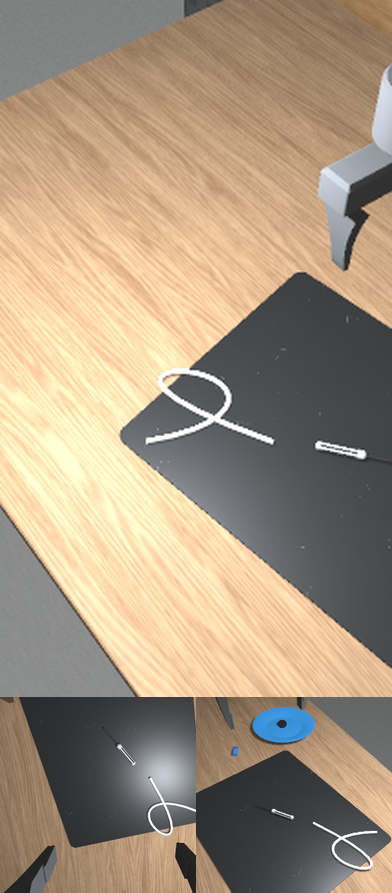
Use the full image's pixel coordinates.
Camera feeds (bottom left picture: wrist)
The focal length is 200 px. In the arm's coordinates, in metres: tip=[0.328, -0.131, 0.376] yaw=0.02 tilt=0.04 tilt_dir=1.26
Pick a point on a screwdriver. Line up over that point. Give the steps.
Screwdriver: pixel (123, 751)
Where the gripper would land: (112, 773)
Error right in the picture ≈ 0.024 m
Error up in the picture ≈ 0.051 m
Picture right, in the arm's axes = (cos(yaw), sin(yaw)) = (cos(0.02), sin(0.02)) = (1.000, 0.020)
Picture up, in the arm's axes = (-sin(yaw), cos(yaw)) = (-0.020, 1.000)
Move = error right × picture right + error up × picture up = 0.024 × (1.000, 0.020) + 0.051 × (-0.020, 1.000) = (0.023, 0.051) m
New position = tip + move = (0.328, -0.131) + (0.023, 0.051) = (0.351, -0.080) m
Length of the move = √(0.023² + 0.051²) = 0.056 m
Lined up before moving (within 0.02 m)? 0.056 ≥ 0.02, so no
